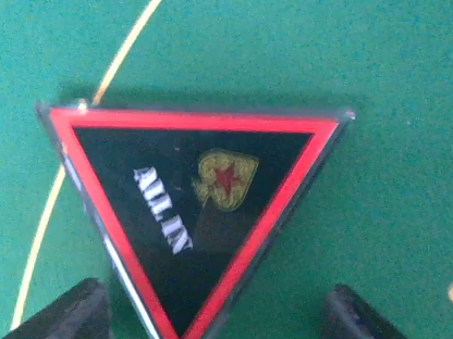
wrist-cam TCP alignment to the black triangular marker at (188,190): Left: 0.7 cm; up: 2.7 cm.
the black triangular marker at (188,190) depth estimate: 8.9 cm.
